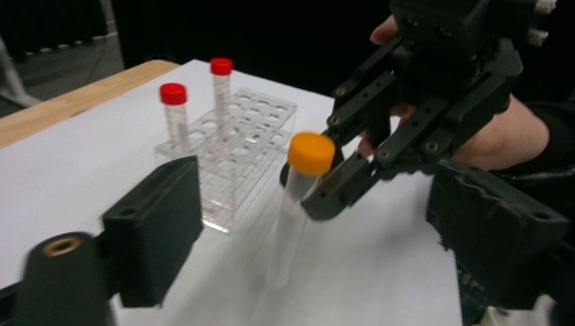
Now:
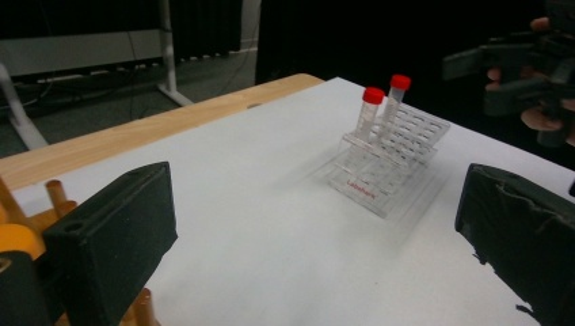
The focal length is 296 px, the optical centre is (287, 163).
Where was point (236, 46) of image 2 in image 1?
[101, 30]
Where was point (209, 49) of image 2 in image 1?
[65, 37]
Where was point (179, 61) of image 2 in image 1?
[24, 56]
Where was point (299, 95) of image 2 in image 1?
[140, 90]
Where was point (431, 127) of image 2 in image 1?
[276, 110]
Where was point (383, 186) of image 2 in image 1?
[219, 198]
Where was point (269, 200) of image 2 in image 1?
hidden
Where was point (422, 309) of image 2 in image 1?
out of view
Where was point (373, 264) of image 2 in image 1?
[211, 302]
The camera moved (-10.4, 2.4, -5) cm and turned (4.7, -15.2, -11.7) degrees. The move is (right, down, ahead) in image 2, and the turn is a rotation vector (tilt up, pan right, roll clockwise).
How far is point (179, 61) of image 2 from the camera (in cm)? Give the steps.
Same point in image 1: (24, 56)
Lens distortion: small
With the camera's turn undone = (24, 56) rotated by (-4.7, 15.2, 11.7) degrees = (163, 63)
Disparity in x = 163 - 179 = -16 px
Pixels from centre = 163 - 287 = -124 px
Depth = (focal length * move right - pixels from centre * move ahead) / disparity = (296 * (-10.4) - (-124) * (-5)) / (-16) = (-3078.4 - 620) / (-16) = -3698.4 / (-16) = 231.2 cm
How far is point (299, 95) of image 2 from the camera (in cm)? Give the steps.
Same point in image 1: (140, 90)
Lens distortion: small
With the camera's turn undone = (140, 90) rotated by (-4.7, 15.2, 11.7) degrees = (243, 102)
Disparity in x = 243 - 299 = -56 px
Pixels from centre = 243 - 287 = -44 px
Depth = (focal length * move right - pixels from centre * move ahead) / disparity = (296 * (-10.4) - (-44) * (-5)) / (-56) = (-3078.4 - 220) / (-56) = -3298.4 / (-56) = 58.9 cm
